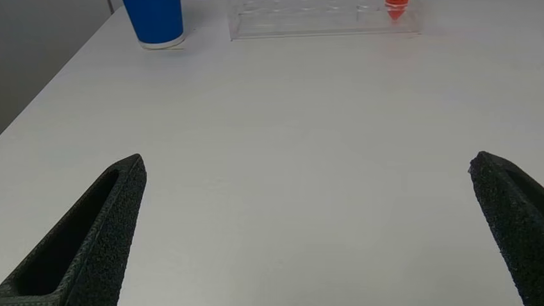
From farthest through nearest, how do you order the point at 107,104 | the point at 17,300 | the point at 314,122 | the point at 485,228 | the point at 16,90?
1. the point at 16,90
2. the point at 107,104
3. the point at 314,122
4. the point at 485,228
5. the point at 17,300

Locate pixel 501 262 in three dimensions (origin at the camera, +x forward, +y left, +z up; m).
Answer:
(0.242, -0.139, -0.066)

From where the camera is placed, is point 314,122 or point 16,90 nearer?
point 314,122

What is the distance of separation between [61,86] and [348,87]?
0.317 meters

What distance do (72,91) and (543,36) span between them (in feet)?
1.778

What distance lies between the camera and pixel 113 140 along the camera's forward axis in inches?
14.81

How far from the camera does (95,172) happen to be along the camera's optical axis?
343mm

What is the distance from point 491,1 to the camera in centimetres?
58.9

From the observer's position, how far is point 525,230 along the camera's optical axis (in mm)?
93

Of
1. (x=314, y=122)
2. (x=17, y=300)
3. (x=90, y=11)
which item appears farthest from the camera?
(x=90, y=11)

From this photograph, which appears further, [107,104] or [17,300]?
[107,104]

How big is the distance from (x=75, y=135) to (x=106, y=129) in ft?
0.095

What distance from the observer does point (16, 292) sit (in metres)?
0.073

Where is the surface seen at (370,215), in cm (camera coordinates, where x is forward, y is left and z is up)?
(28.1, -6.8, -4.3)

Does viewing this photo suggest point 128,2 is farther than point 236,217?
Yes

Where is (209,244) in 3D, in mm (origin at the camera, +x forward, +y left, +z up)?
(272, 41, -61)

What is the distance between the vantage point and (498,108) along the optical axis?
14.65 inches

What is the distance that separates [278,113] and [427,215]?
6.71 inches

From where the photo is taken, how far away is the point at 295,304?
0.231 meters

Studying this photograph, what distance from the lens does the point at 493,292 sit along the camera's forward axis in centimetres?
22.7

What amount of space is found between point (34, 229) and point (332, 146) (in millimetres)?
235

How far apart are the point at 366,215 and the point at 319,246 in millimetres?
42

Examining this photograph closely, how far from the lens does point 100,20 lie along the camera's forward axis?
74.7 centimetres
